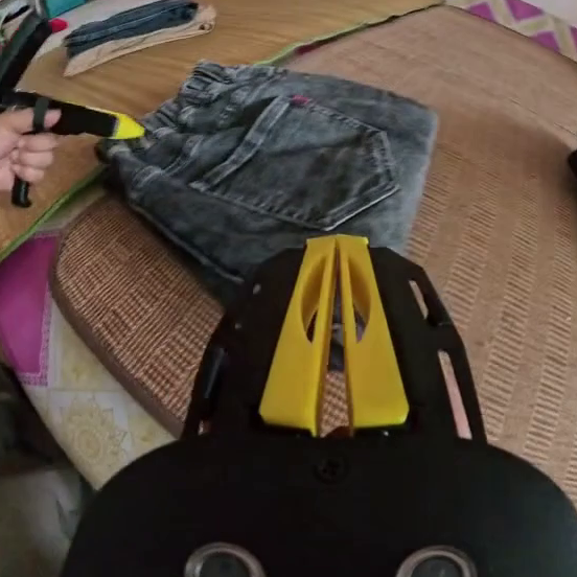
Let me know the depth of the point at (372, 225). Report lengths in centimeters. 31.4 centimeters
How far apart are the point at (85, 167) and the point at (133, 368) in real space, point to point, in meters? 0.354 meters
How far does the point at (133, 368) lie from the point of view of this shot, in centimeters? 31.5 centimeters
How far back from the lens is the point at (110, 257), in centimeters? 37.1 centimeters
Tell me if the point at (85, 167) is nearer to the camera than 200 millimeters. No
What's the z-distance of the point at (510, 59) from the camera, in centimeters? 67.6 centimeters
